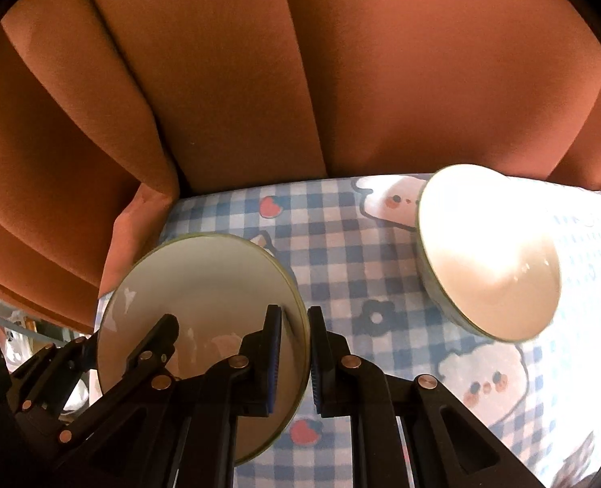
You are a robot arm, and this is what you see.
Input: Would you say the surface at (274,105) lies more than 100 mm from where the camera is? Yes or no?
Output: yes
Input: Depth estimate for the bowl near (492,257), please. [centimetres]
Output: Depth: 16 cm.
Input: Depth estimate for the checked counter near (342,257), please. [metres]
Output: Maybe 0.20 m.
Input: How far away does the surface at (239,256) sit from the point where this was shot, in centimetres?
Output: The surface at (239,256) sits about 13 cm away.
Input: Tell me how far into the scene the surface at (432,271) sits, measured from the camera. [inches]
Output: Maybe 4 in.
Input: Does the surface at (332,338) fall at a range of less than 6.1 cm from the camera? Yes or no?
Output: no
